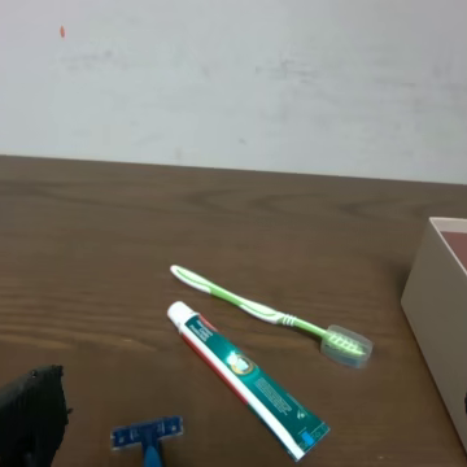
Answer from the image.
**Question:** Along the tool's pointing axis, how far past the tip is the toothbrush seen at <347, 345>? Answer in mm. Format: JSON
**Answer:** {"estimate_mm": 177}

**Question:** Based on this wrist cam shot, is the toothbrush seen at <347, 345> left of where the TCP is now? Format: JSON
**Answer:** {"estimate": false}

